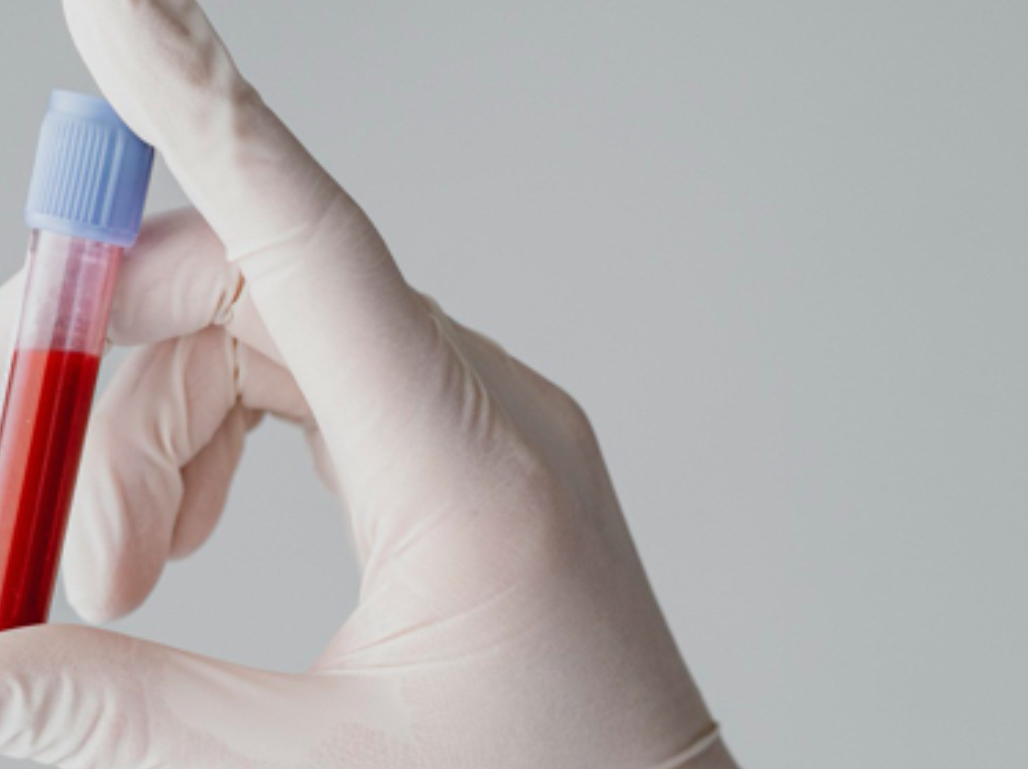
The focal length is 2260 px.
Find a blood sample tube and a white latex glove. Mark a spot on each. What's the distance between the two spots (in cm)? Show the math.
Blood sample tube: pixel (50, 355), depth ≈ 32.2 cm
White latex glove: pixel (438, 666), depth ≈ 34.3 cm
Difference in the image plane ≈ 6.9 cm
Depth difference = 34.3 − 32.2 = 2.1 cm
Total distance = √(difference in the image plane² + depth difference²) = √(6.9² + 2.1²) = 7.2 cm
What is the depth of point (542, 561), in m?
0.345
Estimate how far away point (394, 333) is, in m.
0.330
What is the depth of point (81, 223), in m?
0.321
